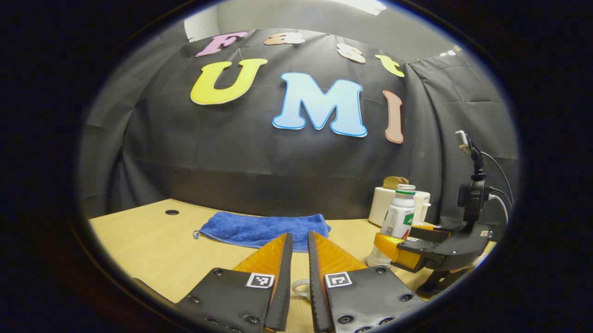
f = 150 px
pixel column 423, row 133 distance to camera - 656 mm.
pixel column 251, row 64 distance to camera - 577 mm.
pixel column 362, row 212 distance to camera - 649 mm.
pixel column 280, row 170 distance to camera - 613 mm.
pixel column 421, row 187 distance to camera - 635 mm.
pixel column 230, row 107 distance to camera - 599 mm.
